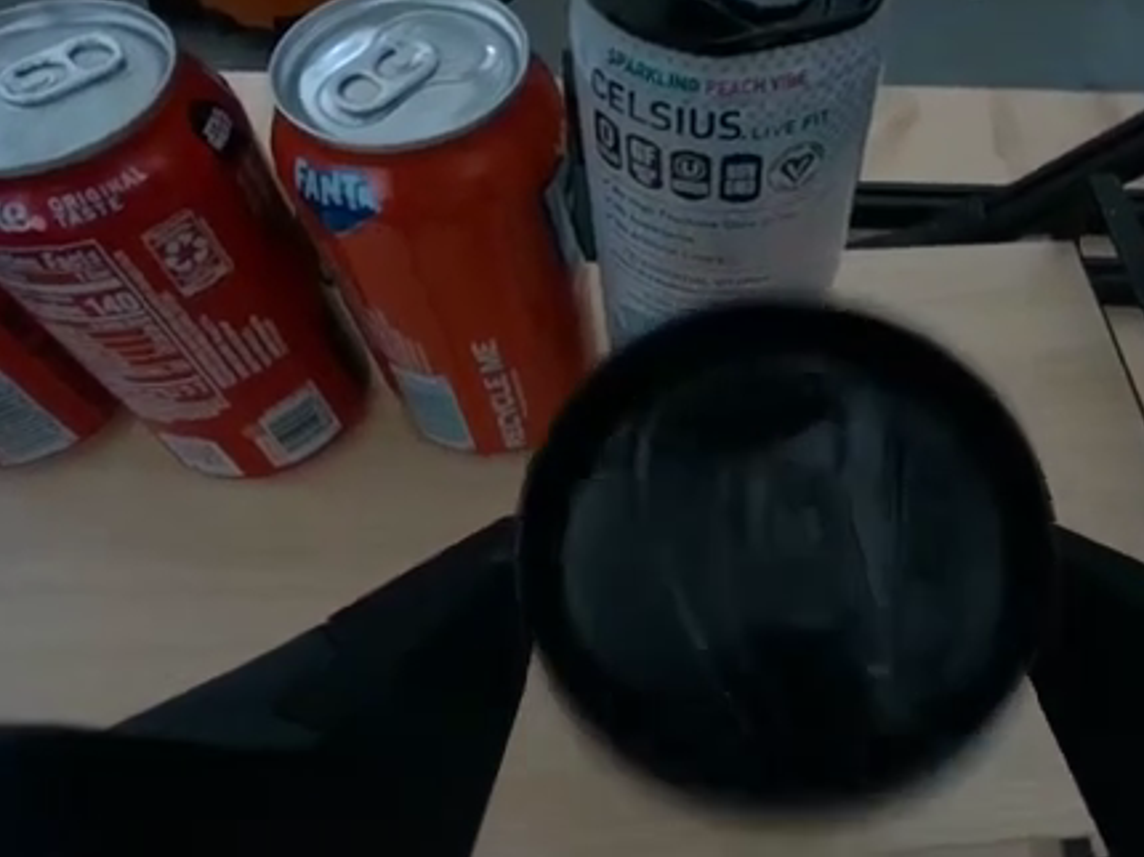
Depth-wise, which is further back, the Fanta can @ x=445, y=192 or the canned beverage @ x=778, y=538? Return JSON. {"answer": "Fanta can"}
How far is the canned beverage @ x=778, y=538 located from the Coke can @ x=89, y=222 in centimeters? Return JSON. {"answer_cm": 16.3}
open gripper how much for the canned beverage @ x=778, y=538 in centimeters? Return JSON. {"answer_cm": 5.9}
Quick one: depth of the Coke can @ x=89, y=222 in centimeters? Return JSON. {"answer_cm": 17.2}
